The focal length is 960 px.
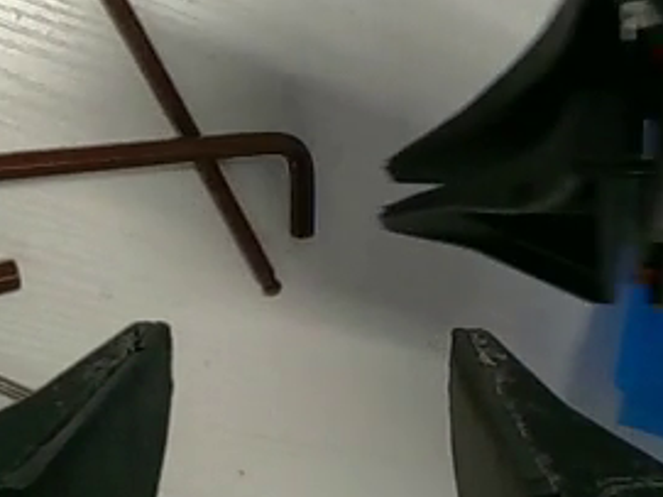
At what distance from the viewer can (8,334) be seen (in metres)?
0.311

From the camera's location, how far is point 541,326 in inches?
16.63

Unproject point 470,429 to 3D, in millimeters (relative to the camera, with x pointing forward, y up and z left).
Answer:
(122, -23, -18)

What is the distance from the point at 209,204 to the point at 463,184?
0.098 m

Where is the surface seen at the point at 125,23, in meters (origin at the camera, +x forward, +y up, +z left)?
(0.316, 0.074, 0.068)

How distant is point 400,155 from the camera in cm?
31.4

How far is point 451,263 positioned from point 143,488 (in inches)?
10.87

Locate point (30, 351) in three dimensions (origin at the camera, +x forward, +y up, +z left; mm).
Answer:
(315, -34, 98)

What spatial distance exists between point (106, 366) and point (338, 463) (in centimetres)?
26.7

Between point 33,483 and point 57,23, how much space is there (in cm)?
24.8

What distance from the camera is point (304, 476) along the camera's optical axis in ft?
1.219

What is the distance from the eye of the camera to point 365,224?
14.68 inches

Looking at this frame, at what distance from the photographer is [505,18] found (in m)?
0.395

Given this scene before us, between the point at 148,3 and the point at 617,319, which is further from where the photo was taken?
the point at 617,319

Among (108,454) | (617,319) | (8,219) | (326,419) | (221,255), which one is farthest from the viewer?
(617,319)

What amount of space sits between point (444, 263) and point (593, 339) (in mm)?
94

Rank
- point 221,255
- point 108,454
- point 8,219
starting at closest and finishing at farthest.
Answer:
point 108,454, point 8,219, point 221,255

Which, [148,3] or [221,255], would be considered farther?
[221,255]

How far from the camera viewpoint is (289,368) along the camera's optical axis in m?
0.364

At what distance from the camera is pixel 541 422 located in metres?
0.101

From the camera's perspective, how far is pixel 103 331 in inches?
12.86

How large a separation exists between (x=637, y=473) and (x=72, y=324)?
10.24 inches

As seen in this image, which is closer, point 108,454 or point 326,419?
point 108,454
